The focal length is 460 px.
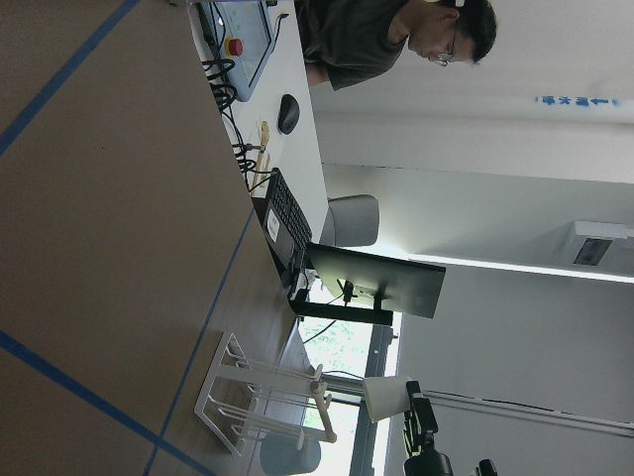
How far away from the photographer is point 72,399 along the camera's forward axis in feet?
1.400

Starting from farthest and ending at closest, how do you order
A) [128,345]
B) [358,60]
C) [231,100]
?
[358,60] > [231,100] > [128,345]

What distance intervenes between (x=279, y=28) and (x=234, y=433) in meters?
0.916

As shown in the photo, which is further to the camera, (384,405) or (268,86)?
(268,86)

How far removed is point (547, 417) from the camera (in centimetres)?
124.3

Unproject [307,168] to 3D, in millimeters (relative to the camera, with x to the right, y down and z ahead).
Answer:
(-32, -236, 1497)

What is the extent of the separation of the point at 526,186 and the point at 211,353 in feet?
6.645

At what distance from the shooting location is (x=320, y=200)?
1.703 metres

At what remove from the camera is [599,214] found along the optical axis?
2327 mm

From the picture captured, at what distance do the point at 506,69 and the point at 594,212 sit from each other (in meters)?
0.907

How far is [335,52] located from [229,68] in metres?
0.973

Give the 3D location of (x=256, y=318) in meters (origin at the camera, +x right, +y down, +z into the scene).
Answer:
(-0.117, 0.148, 0.876)

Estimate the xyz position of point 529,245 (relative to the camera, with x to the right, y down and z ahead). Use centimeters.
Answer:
(121.6, 2.7, 264.3)

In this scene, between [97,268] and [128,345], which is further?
[128,345]

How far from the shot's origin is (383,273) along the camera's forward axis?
1.081m

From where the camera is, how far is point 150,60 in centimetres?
48.8

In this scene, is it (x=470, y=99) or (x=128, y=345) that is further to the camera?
(x=470, y=99)

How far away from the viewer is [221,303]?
722mm

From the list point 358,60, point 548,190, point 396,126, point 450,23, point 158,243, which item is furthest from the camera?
point 396,126

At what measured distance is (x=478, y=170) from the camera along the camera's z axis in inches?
90.00

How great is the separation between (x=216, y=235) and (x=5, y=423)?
371 millimetres

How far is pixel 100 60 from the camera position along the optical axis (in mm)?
418

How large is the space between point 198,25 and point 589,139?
2.171 meters
